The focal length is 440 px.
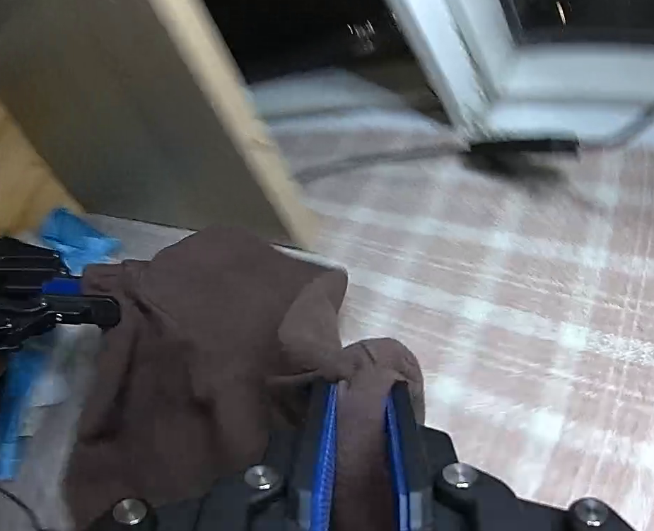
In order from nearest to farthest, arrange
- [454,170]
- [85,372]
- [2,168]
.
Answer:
[454,170]
[85,372]
[2,168]

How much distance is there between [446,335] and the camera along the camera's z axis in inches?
7.52

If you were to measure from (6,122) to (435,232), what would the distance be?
66.9cm

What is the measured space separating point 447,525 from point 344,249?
198 millimetres

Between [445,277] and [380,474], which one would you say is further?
[445,277]

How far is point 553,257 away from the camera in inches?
7.05

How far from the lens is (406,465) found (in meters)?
0.082

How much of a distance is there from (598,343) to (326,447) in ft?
0.409

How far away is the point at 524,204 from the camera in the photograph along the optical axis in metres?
0.201

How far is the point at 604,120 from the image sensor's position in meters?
0.195

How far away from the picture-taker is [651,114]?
0.179 metres

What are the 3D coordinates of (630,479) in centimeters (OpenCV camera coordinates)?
(10.8, 7.7, 11.5)

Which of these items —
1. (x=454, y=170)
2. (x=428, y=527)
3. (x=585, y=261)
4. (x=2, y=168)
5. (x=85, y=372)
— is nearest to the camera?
(x=428, y=527)

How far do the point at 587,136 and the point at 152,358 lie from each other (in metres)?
0.269

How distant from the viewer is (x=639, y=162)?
174 millimetres

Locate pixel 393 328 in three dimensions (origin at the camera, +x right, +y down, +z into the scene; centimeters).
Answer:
(3.2, 3.1, 20.9)

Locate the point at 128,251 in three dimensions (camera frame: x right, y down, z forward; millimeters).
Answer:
(-214, -16, 435)

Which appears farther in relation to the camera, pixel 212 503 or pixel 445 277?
pixel 445 277

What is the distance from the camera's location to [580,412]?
140 millimetres

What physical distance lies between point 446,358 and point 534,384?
0.042m

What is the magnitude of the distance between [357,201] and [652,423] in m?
0.205

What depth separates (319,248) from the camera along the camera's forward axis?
26.7cm
